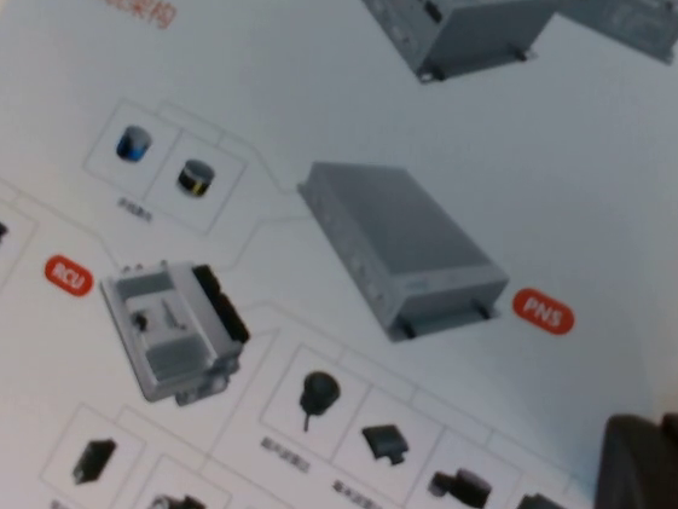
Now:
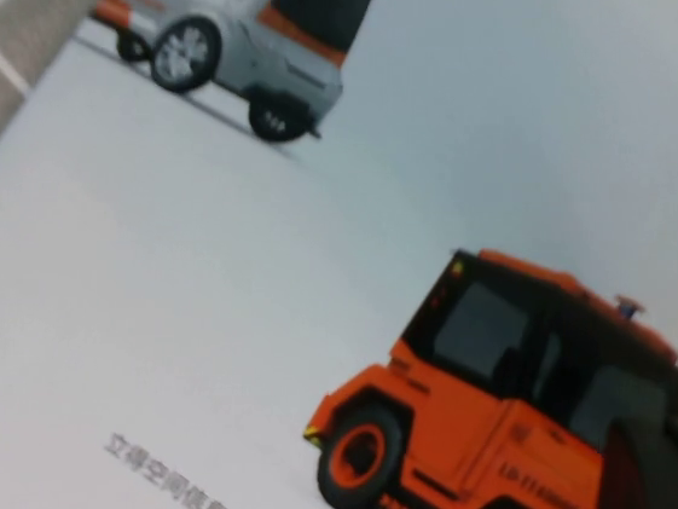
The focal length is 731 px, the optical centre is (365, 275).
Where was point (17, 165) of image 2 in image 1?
out of view
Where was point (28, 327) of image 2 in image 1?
out of view
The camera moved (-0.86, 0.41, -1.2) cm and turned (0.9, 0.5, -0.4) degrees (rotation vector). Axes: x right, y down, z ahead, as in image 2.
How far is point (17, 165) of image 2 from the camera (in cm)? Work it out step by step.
Match in image 1: out of view, so can't triangulate
Estimated depth ≈ 17.8 cm
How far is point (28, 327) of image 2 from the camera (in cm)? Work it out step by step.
Match in image 1: out of view, so can't triangulate
Estimated depth ≈ 16.6 cm
